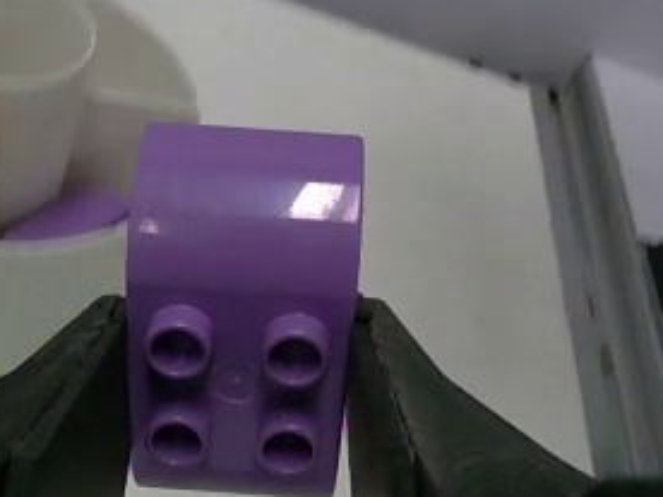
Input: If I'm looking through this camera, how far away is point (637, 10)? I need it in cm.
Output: Approx. 65.1 cm.
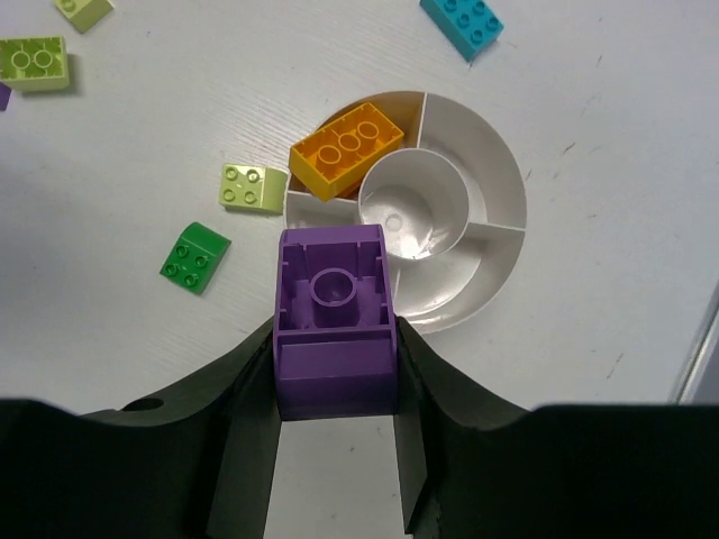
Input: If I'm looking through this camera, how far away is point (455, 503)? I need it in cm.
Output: Approx. 6.0 cm.
